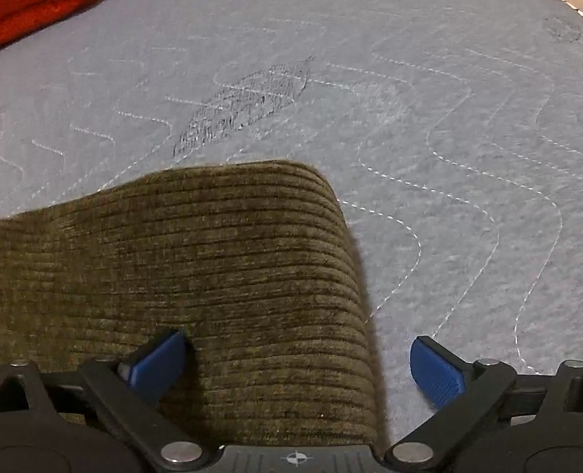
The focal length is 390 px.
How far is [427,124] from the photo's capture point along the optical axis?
0.284 m

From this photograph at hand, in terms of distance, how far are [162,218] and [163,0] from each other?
593mm

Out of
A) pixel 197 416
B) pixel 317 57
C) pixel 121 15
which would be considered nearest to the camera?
pixel 197 416

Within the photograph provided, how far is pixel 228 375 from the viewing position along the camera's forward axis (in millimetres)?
134

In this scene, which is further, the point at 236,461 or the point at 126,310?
the point at 126,310

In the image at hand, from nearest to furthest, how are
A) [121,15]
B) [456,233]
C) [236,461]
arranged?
1. [236,461]
2. [456,233]
3. [121,15]

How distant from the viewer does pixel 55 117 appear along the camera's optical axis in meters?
0.371

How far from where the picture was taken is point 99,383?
8.0cm

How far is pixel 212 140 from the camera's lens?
299 millimetres

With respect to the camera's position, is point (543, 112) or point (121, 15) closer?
point (543, 112)

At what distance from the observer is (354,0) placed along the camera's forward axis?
45.9cm

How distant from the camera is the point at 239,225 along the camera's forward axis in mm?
158

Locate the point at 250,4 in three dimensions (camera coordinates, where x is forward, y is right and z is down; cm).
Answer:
(48.5, -5.9, -32.8)

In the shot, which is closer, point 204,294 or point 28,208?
point 204,294

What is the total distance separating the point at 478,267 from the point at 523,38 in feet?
1.170

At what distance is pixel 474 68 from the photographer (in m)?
0.332

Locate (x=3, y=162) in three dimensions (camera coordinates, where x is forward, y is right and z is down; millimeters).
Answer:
(338, -312, -84)

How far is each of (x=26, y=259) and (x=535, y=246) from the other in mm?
290

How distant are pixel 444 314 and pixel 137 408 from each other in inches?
6.42

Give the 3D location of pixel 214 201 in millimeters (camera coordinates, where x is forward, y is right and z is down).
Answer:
(163, -32, -15)

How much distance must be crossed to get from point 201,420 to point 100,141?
28.7cm

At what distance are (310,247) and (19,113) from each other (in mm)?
467

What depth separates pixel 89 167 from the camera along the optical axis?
0.302 metres
